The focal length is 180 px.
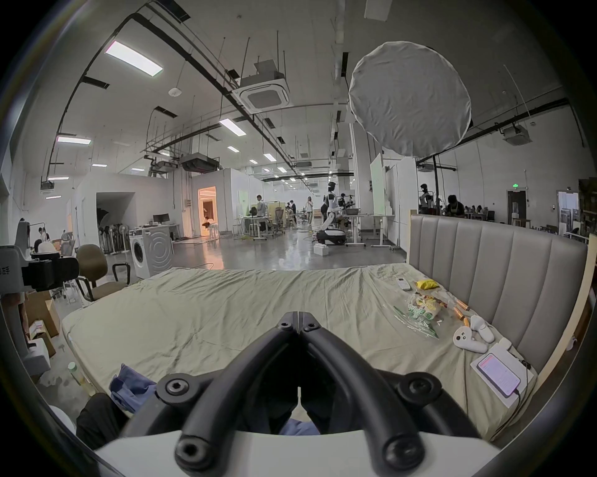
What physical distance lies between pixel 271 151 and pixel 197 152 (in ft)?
11.039

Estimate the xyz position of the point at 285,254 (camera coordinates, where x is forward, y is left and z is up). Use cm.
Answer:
(374.7, 28.3, -33.9)

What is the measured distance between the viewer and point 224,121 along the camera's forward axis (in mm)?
3652

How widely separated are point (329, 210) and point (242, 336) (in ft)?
12.792

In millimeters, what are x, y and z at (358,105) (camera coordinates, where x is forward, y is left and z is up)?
(960, -419, 934)

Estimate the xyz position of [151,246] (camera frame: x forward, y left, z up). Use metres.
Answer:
(2.114, 2.274, -0.116)

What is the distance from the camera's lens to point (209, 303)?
0.742 m

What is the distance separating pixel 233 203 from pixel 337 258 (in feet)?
18.396

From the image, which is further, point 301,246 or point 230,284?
point 301,246

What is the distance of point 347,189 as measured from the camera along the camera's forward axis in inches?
285.67

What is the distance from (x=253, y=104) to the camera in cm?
291.9

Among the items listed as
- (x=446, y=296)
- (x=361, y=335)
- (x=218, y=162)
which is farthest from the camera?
(x=218, y=162)

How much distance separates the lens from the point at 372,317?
1.920ft

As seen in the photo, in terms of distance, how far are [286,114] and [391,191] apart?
5531mm

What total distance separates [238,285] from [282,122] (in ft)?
26.215

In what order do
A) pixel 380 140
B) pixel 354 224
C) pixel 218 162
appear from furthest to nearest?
pixel 218 162, pixel 354 224, pixel 380 140

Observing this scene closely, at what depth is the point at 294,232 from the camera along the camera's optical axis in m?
6.833

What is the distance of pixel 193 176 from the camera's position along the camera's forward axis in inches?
276.00

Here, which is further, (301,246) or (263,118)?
(263,118)

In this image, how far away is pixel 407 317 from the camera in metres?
0.520

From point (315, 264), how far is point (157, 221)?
675.7 cm

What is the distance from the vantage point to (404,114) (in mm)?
818

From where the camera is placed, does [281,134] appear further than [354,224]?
Yes
